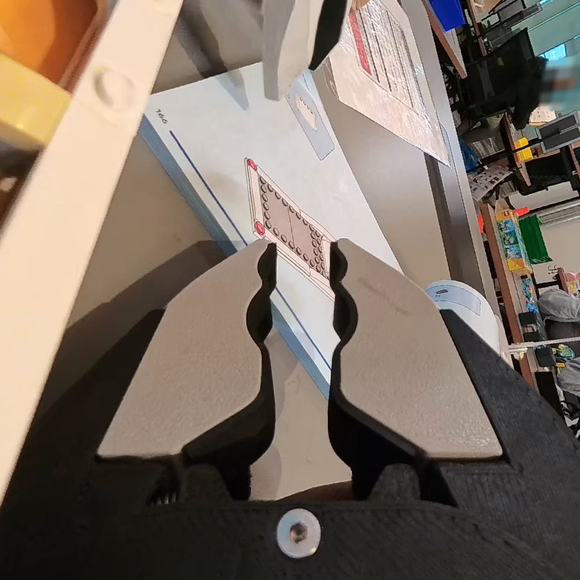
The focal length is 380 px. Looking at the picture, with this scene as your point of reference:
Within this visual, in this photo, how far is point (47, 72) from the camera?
0.207 feet

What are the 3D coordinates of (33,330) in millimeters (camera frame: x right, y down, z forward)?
(-24, 4, 38)

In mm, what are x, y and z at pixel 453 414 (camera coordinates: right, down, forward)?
(30, 22, 69)

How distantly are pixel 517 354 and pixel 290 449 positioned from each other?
38.5 cm

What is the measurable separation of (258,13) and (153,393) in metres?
0.218

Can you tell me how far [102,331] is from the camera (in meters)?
0.110

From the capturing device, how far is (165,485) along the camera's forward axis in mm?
65

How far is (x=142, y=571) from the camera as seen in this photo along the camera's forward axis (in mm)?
49

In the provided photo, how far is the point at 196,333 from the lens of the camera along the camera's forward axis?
0.089 m

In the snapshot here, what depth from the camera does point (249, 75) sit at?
0.182 m

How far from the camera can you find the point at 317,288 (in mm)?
186

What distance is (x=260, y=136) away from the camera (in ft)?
0.585

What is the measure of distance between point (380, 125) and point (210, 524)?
331mm

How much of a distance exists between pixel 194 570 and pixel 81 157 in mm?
51

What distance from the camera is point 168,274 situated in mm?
130

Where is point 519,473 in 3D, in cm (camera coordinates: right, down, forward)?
(3.6, 2.9, 6.1)
